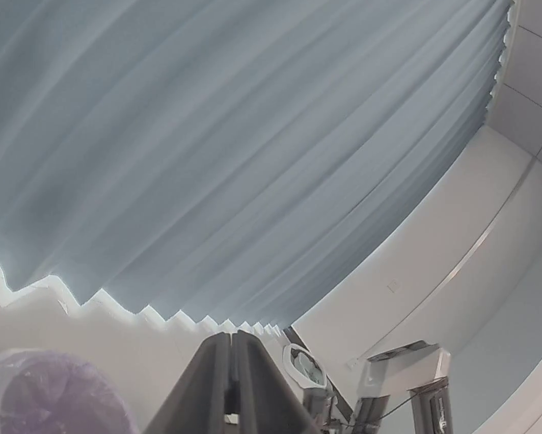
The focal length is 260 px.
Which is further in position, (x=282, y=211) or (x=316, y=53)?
(x=282, y=211)

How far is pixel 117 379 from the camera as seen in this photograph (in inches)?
25.16

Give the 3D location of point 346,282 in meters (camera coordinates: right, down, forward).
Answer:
(0.615, 0.531, 2.113)

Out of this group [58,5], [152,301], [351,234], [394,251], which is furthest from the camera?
[394,251]

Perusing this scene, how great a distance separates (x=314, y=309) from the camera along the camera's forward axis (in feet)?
7.009

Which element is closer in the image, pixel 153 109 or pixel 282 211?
pixel 153 109

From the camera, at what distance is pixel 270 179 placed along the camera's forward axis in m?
0.815

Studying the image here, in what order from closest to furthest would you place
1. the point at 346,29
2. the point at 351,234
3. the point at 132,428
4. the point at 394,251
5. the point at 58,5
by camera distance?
the point at 58,5 → the point at 132,428 → the point at 346,29 → the point at 351,234 → the point at 394,251

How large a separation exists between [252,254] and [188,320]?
50.9 cm

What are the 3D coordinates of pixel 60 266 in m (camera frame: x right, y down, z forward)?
(-0.573, 0.148, 0.579)

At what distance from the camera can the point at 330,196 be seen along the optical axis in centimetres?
108.0

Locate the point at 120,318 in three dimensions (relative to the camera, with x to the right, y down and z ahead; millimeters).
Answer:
(-545, 390, 847)

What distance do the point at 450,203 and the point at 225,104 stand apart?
6.851ft

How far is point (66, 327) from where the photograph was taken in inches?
24.04

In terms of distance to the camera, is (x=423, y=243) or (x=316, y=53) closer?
(x=316, y=53)

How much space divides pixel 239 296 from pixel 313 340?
45.72 inches

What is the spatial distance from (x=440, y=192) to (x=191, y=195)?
2080 mm

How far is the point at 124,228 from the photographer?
70.3cm

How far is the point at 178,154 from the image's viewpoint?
0.608m

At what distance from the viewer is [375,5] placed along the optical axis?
1.976 feet

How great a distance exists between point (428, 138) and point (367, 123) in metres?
0.636

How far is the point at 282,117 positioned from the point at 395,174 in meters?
0.875

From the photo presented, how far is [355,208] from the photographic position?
127.7 cm
